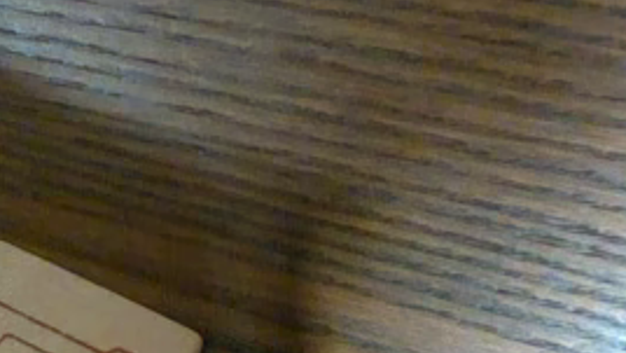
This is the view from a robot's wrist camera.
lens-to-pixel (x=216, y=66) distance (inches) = 2.9
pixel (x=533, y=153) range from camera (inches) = 2.8
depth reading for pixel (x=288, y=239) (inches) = 3.1
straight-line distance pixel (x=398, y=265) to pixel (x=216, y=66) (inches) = 1.1
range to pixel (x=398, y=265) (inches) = 3.1
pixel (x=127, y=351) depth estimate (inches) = 3.2
